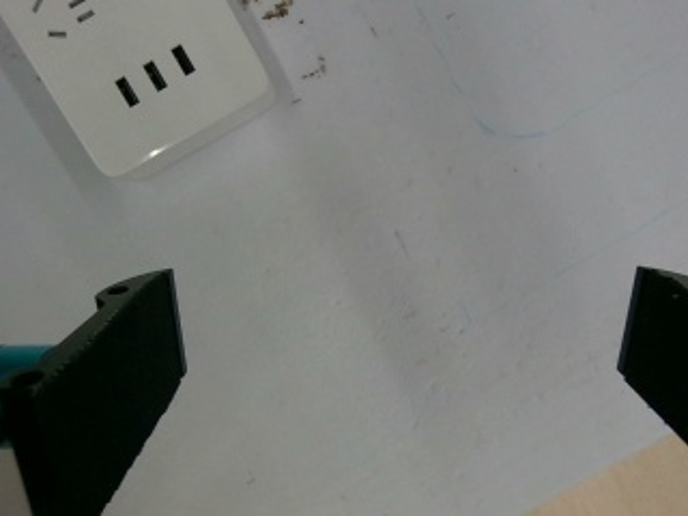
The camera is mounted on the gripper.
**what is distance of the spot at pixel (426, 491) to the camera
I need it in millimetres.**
265

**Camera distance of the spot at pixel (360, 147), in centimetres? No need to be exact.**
24

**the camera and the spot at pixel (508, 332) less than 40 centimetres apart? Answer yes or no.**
yes

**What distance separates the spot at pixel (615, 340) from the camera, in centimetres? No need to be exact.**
26

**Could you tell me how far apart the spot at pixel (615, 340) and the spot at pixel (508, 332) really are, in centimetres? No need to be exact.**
6

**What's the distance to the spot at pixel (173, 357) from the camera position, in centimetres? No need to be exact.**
10

